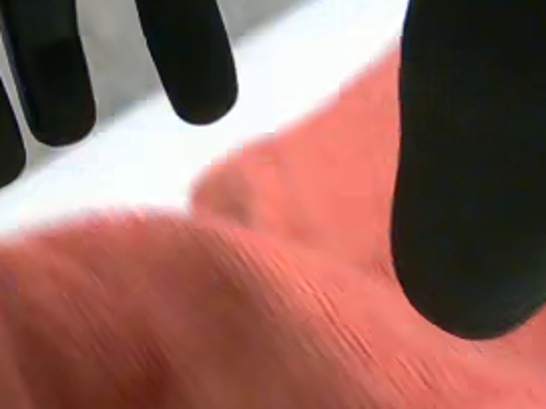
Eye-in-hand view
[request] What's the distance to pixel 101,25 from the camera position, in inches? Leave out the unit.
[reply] 27.5
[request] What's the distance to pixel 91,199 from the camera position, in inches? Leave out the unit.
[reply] 21.2
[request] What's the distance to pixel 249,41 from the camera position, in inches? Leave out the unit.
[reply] 29.7
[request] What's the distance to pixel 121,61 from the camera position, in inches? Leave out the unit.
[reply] 28.1
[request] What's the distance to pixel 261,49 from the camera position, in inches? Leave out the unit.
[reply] 27.9
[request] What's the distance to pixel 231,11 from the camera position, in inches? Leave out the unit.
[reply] 30.2
